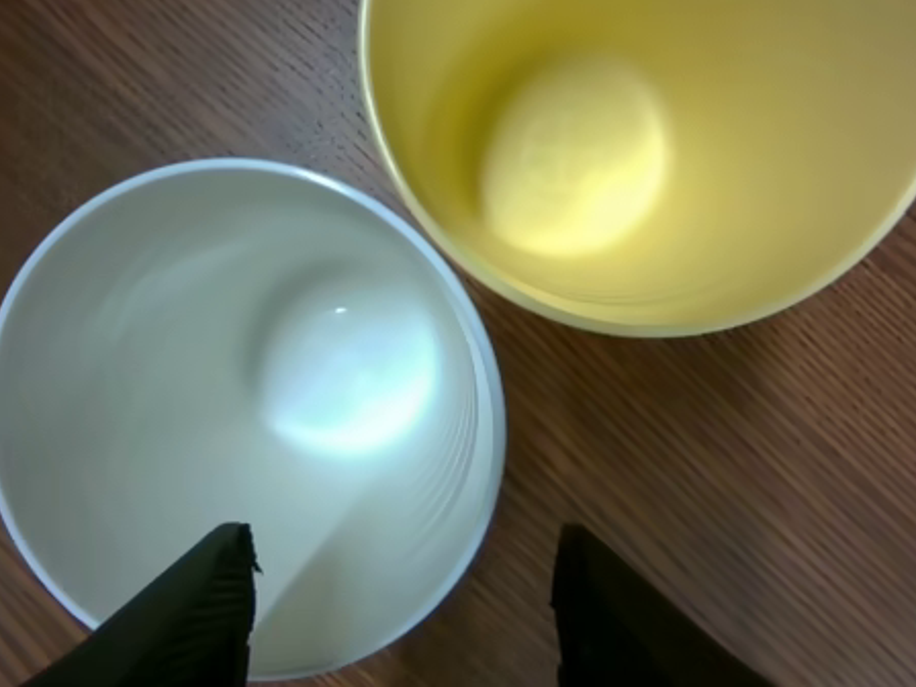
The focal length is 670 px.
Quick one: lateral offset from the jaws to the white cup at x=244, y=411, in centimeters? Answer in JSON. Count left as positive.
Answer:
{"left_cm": 4.1}
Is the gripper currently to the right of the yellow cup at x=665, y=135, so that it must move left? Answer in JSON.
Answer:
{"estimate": false}
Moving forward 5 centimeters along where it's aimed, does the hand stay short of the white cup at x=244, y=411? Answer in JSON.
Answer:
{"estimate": true}
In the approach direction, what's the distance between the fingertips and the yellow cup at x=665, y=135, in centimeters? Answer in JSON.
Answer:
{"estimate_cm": 9.6}
